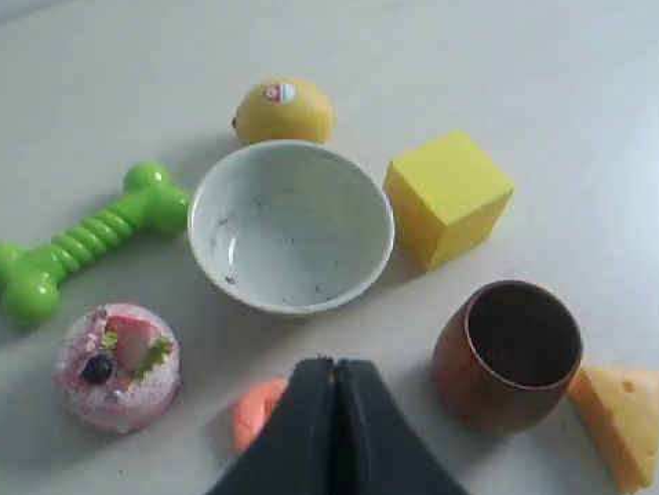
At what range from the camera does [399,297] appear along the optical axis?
463mm

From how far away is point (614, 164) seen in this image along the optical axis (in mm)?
548

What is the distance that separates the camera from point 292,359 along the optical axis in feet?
1.417

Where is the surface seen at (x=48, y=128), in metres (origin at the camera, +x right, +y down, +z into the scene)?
(-0.209, -0.088, 0.509)

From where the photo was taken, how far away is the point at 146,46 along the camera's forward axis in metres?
0.565

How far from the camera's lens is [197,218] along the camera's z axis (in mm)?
423

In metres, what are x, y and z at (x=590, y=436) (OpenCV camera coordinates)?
(0.160, 0.116, 0.422)

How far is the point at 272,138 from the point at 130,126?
119mm

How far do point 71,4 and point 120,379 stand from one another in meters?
0.366

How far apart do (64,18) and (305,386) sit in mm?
559

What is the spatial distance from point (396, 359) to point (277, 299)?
86mm

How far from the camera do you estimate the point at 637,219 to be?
520mm

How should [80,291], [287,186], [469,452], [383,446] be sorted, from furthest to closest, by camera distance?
[287,186] > [80,291] > [469,452] > [383,446]

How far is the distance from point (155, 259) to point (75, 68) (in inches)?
7.62

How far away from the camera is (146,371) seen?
1.235 ft

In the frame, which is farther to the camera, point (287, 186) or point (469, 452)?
point (287, 186)

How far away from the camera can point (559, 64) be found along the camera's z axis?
60.6 centimetres

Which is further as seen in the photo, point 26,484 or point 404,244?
point 404,244

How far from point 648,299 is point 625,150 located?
13.9 centimetres

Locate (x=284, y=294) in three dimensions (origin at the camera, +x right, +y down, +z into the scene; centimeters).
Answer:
(-2.9, 3.1, 44.5)

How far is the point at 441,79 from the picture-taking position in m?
0.580

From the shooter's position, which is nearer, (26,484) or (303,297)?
(26,484)

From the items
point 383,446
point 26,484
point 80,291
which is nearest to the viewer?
point 383,446
